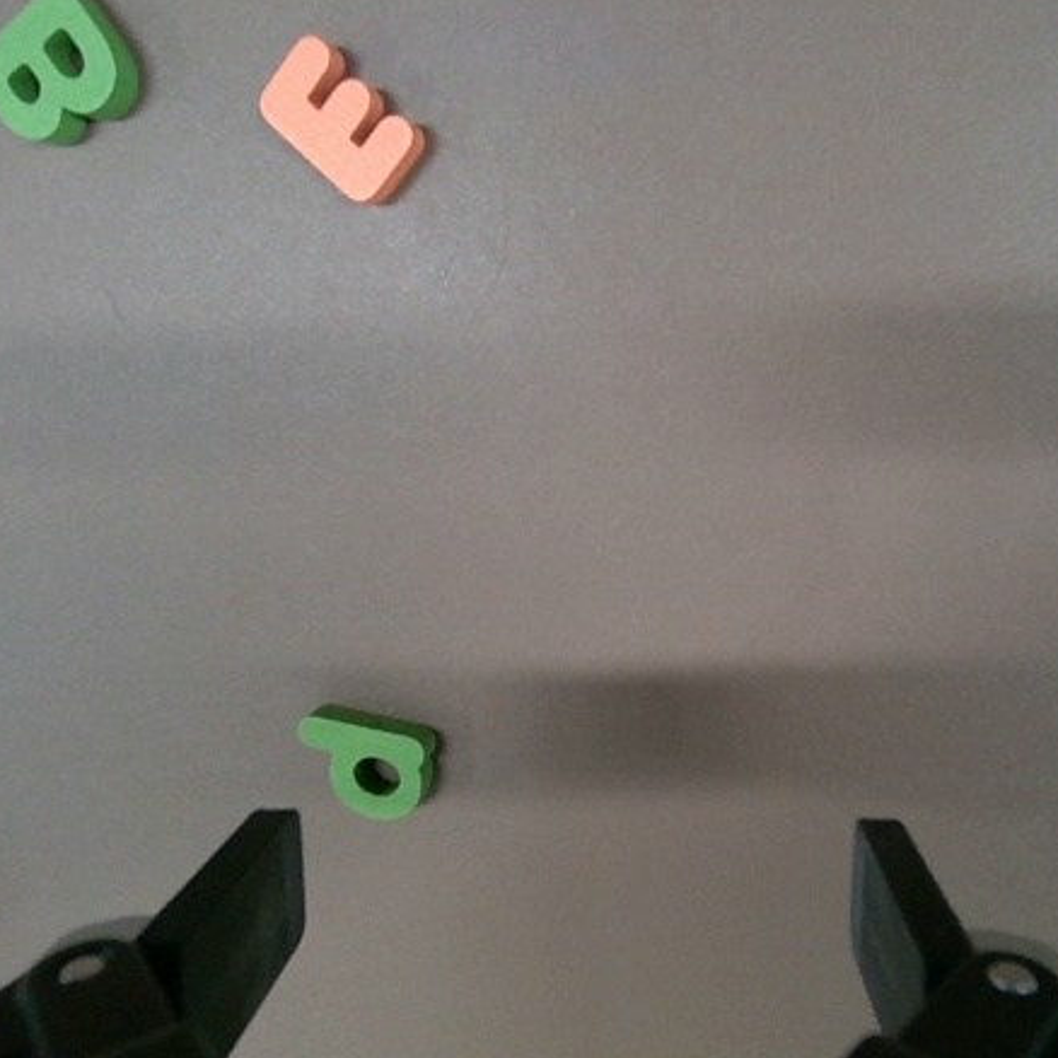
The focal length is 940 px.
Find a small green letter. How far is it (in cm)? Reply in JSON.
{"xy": [54, 73], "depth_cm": 19.9}
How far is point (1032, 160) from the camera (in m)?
0.185
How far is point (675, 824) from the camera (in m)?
0.228
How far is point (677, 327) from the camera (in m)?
0.202
